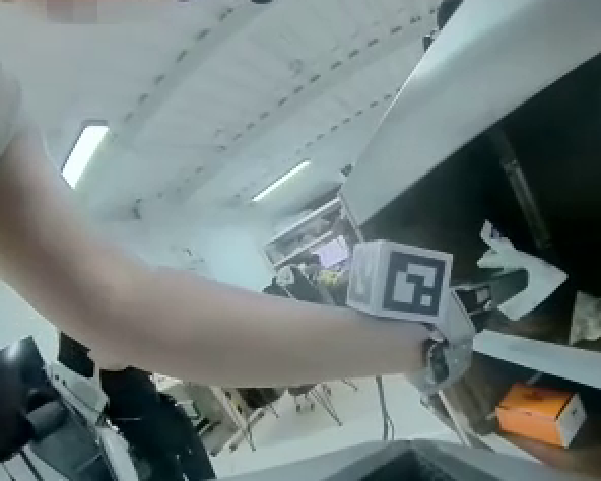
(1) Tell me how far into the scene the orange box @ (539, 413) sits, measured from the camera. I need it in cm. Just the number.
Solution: 36.7
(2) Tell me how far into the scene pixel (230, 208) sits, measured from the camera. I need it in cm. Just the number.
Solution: 477.5
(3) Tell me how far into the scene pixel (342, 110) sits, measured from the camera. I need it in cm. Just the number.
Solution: 390.4
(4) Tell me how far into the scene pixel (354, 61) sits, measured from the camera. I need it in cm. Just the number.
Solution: 301.1
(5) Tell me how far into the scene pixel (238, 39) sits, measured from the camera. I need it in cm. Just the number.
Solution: 221.7
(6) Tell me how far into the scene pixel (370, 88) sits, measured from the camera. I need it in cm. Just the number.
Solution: 356.7
